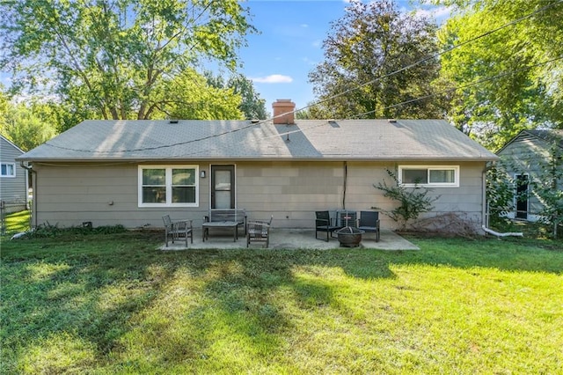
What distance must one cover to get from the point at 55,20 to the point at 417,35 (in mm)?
18297

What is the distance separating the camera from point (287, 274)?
5223 millimetres

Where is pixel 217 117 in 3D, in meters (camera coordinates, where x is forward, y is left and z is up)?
(18.14, 3.64, 3.99)

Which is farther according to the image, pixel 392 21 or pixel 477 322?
pixel 392 21

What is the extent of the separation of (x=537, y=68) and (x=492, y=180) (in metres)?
4.14

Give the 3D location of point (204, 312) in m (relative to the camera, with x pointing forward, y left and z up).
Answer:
(3.76, 0.91, -1.48)

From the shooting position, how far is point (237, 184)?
9.32m

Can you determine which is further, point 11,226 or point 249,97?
point 249,97

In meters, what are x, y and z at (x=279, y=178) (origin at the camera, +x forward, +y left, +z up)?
(9.36, 0.06, 0.27)

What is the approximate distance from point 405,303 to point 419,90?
643 inches

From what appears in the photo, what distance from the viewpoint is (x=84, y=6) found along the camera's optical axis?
1564 cm

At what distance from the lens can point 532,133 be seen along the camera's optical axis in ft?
41.7

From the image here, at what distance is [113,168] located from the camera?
9219mm

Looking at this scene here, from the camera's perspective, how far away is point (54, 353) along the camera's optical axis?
2947 mm

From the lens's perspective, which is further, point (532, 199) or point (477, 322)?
point (532, 199)

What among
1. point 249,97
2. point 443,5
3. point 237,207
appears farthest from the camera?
point 249,97

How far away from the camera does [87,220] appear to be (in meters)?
9.24

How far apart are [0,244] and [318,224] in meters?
7.67

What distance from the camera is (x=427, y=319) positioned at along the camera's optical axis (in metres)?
3.59

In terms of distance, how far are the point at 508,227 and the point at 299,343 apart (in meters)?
9.77

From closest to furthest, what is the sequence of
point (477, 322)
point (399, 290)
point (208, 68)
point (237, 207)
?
point (477, 322), point (399, 290), point (237, 207), point (208, 68)

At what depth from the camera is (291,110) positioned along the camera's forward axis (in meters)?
11.8

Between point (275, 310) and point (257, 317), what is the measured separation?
0.90 ft
